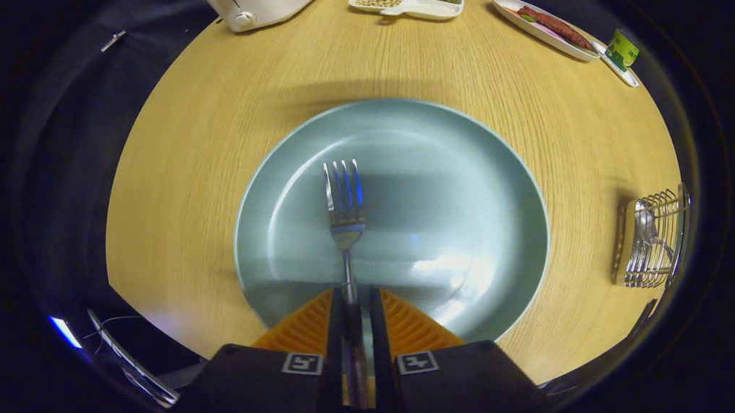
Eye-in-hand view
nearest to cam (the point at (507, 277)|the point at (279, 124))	the point at (507, 277)
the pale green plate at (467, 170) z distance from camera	150 mm
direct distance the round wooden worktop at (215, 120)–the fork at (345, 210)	186 mm
